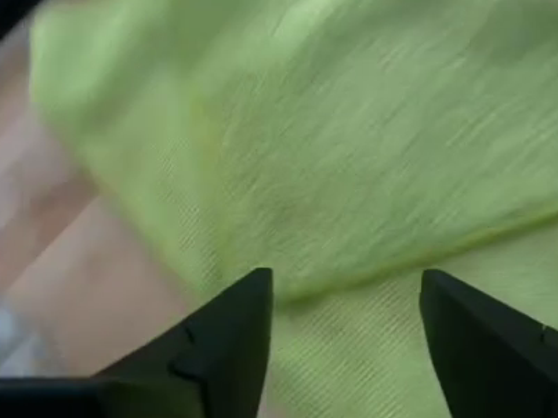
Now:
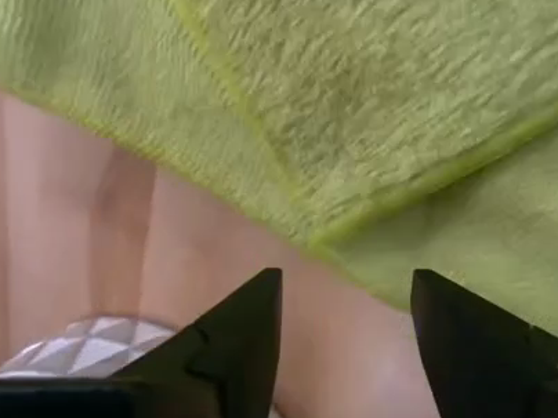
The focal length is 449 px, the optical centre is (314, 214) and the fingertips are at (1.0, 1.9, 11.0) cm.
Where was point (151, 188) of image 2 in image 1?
[82, 207]
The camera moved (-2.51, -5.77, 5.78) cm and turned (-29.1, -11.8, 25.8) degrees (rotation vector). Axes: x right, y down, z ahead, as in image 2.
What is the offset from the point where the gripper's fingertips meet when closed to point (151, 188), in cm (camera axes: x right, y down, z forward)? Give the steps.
Match in image 1: (82, 207)
Lens distortion: small
Without the rotation = (82, 207) rotated by (29.1, 11.8, -25.8) degrees = (142, 64)
Shift in y = 64 - 188 = -124 px
Pixels from centre = 64 - 214 = -150 px
Depth = (focal length · move down - pixels from centre · move ahead) / shift = (449 · (-5.77) - (-150) · 5.78) / (-124) = (-2590.73 - (-867)) / (-124) = -1723.73 / (-124) = 13.9 cm
Right of the camera = (x - centre x) · depth / focal length = (151 - 314) · 13.9 / 449 = -5.0 cm
Down from the camera = (y - centre y) · depth / focal length = (188 - 214) · 13.9 / 449 = -0.8 cm
Offset = (right, down, depth) - fingertips = (-5.0, -0.8, 13.9) - (1.0, 1.9, 11.0) = (-6.0, -2.7, 2.9) cm
Would the fingertips close on that exact spot? no
